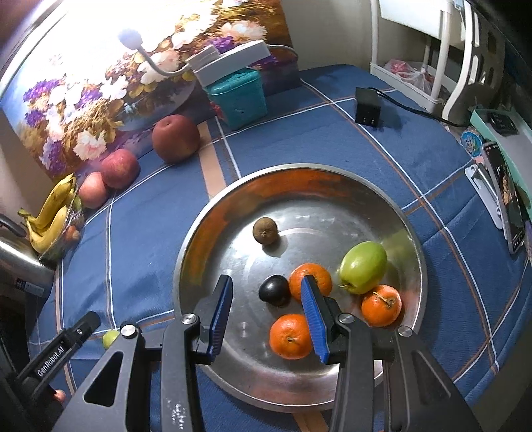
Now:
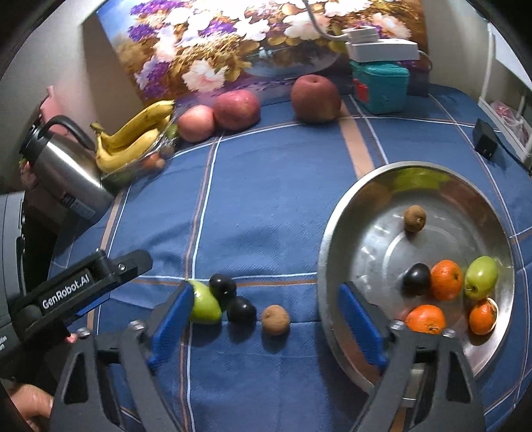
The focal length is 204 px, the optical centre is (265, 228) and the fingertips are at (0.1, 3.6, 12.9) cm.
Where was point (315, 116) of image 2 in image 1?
[176, 157]
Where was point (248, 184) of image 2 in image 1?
[133, 240]
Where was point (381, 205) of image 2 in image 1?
[233, 226]
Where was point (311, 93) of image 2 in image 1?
[165, 137]
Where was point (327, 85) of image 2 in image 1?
[177, 124]
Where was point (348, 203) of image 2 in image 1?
[189, 240]
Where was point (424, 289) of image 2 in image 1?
[283, 299]
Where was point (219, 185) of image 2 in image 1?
[117, 246]
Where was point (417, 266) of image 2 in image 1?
[271, 279]
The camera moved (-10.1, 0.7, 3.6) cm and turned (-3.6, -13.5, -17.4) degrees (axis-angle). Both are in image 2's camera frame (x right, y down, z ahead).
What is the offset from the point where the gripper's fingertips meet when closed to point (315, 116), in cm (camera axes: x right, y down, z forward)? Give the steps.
In image 1: (176, 157)
Lens distortion: too large to triangulate
Depth ≈ 25.5 cm
Right of the camera ≈ 7.2 cm
Down from the camera ≈ -16.0 cm
Offset = (right, down, depth) - fingertips = (7.2, -16.0, 25.5) - (0.1, 3.6, 12.9) = (7.1, -19.6, 12.6) cm
If I closed now, would that point be between the fingertips? no
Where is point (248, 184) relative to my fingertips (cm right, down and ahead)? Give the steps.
In image 1: (133, 240)
Lens distortion: too large to triangulate
Depth ≈ 25.2 cm
Right of the camera = (x - centre x) · depth / focal length = (248 - 265) · 25.2 / 204 = -2.1 cm
Down from the camera = (y - centre y) · depth / focal length = (184 - 228) · 25.2 / 204 = -5.4 cm
Offset = (right, down, depth) - fingertips = (-2.1, -5.4, 25.2) - (0.1, 3.6, 12.9) = (-2.2, -9.0, 12.3) cm
If I closed now, would that point be between the fingertips? no
